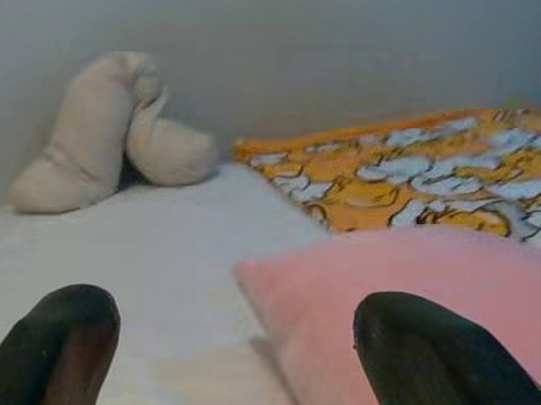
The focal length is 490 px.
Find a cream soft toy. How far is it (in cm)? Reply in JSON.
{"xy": [100, 130], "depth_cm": 104.0}
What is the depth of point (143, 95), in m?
1.057
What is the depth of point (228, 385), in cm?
43.9
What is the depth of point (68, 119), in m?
1.051
